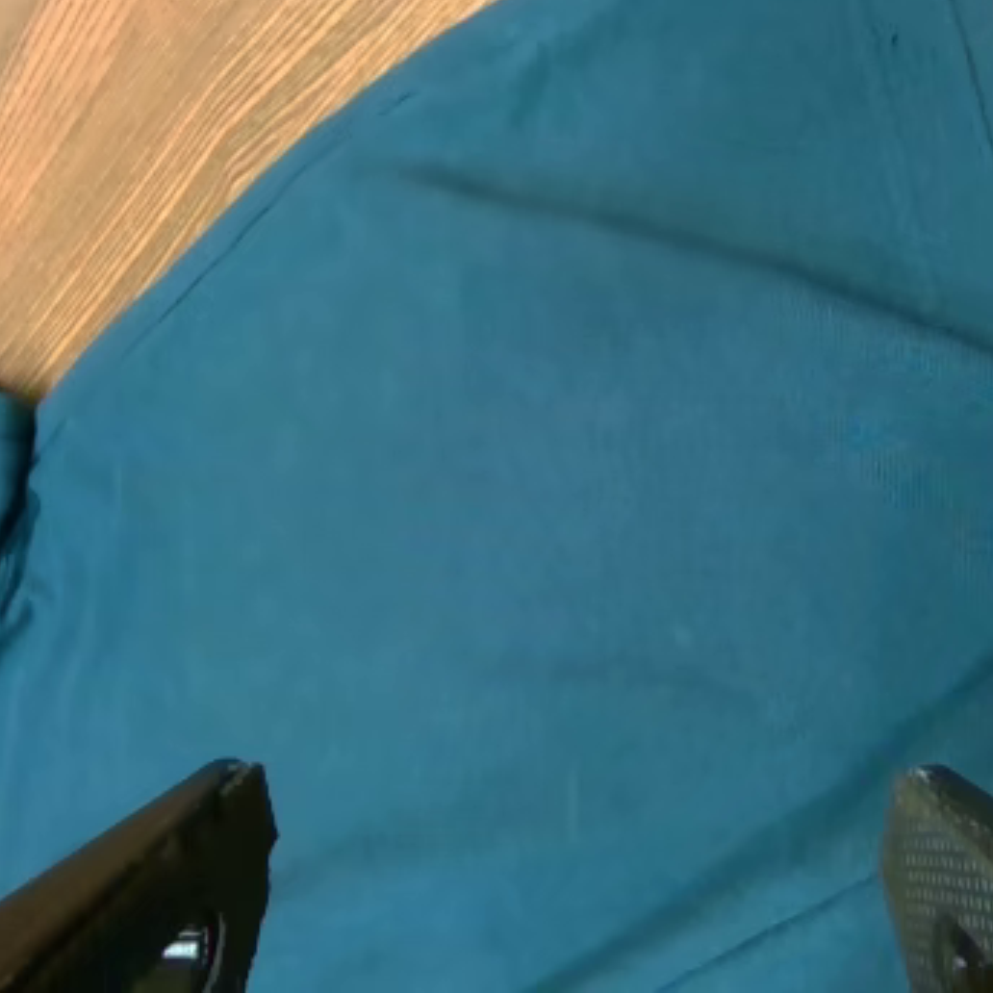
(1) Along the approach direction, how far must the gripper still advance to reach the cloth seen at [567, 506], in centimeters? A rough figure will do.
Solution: 16 centimeters along the approach axis.
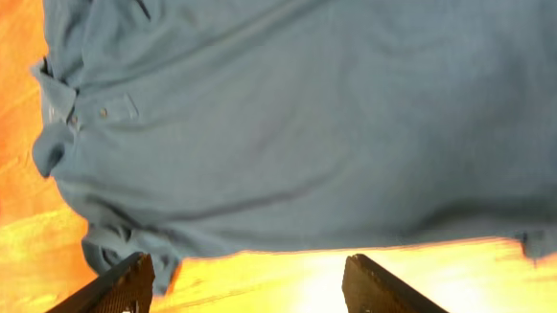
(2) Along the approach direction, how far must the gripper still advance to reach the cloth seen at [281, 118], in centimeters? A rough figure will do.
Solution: 27 centimeters along the approach axis.
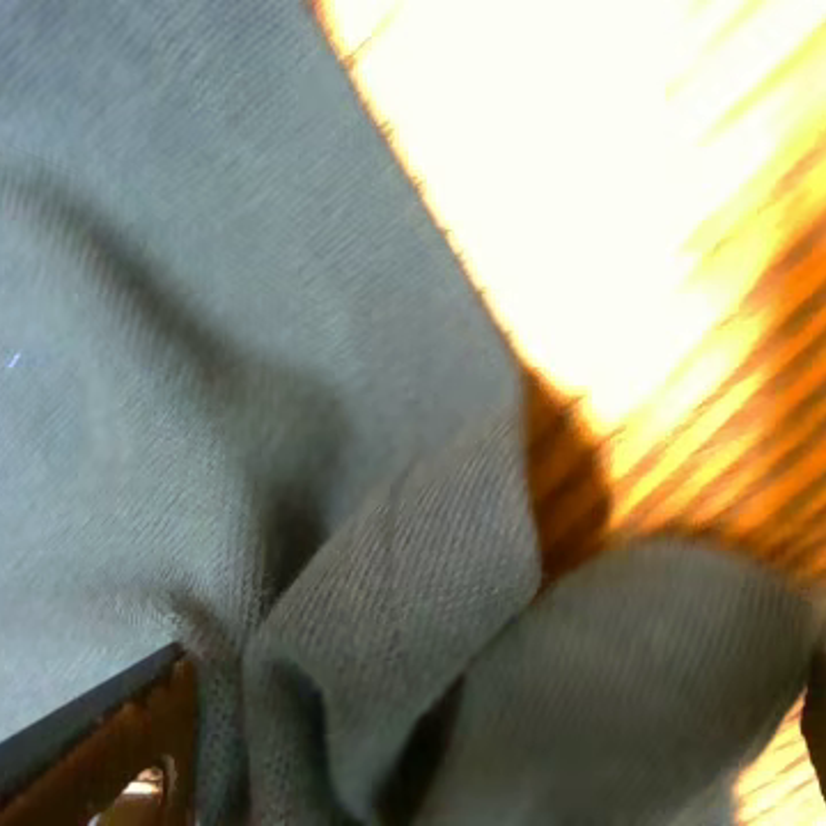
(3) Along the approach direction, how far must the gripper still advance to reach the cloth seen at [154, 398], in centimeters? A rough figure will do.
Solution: 3 centimeters along the approach axis.
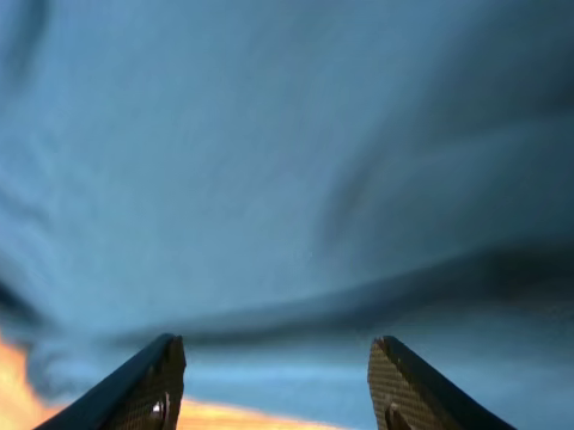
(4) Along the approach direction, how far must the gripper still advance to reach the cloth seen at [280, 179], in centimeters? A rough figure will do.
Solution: 7 centimeters along the approach axis.
